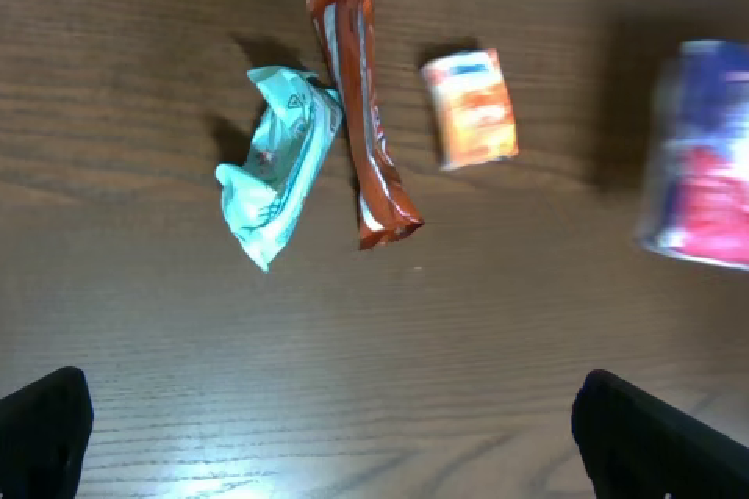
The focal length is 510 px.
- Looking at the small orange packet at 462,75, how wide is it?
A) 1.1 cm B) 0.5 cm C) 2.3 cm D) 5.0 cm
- D)
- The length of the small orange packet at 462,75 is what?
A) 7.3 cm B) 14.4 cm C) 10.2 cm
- A)
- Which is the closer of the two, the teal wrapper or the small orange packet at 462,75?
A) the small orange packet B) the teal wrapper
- B)
